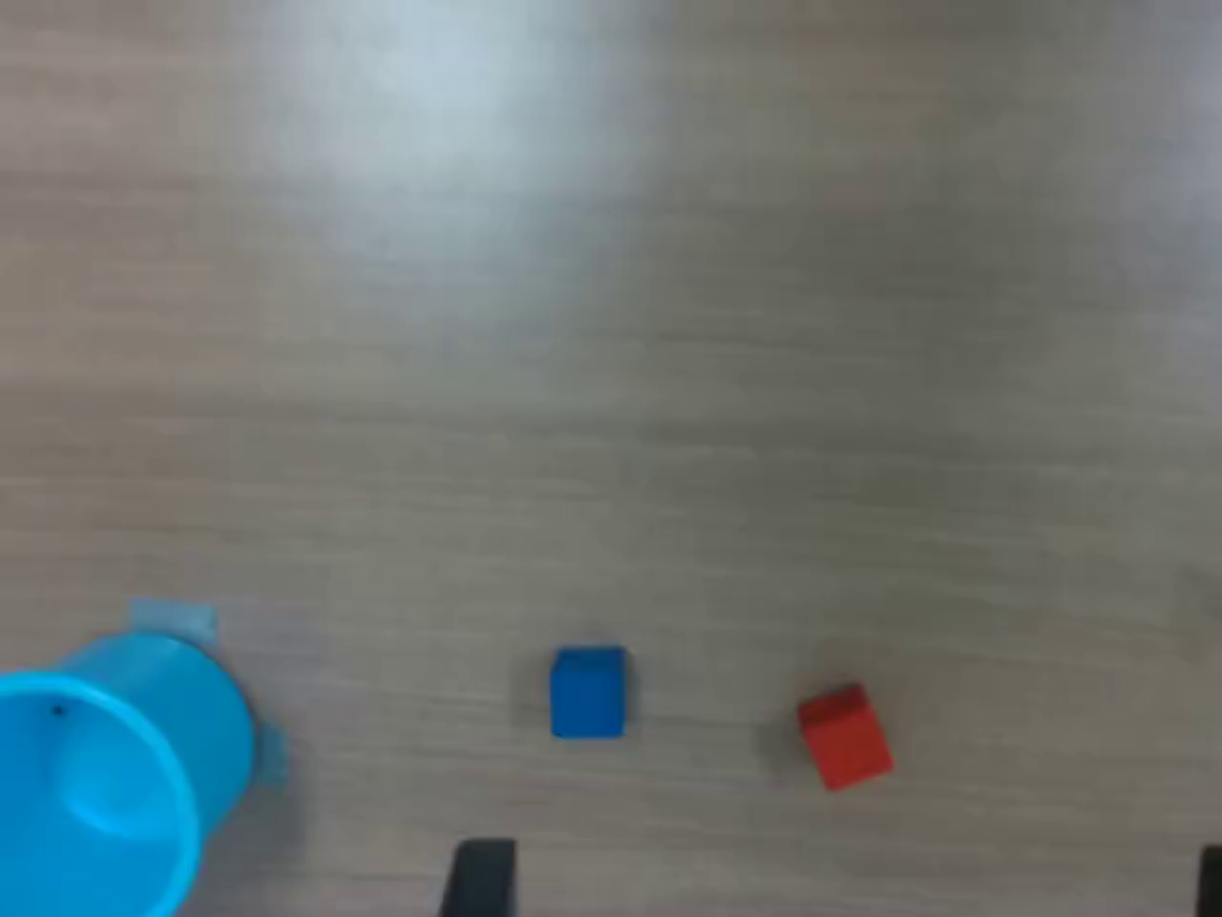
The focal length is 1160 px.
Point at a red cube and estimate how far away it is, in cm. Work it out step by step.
Pixel: (842, 730)
Opposite edges: (828, 693), (860, 779)
Size in pixels = √((860 - 828)² + (779 - 693)²) = 92 px
True size ≈ 3.2 cm
Depth = focal length · true size / size in pixels = 1160 · 3.2 / 92 = 40.3 cm
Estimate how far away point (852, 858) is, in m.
0.442
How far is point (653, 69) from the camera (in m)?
0.403
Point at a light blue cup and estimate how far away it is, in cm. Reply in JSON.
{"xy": [79, 835], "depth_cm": 44.2}
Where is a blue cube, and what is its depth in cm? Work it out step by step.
Pixel: (587, 673)
Opposite edges: (588, 646), (588, 738)
Size in pixels = 738 - 646 = 92 px
True size ≈ 3.3 cm
Depth = focal length · true size / size in pixels = 1160 · 3.3 / 92 = 41.6 cm
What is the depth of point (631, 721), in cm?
43.9
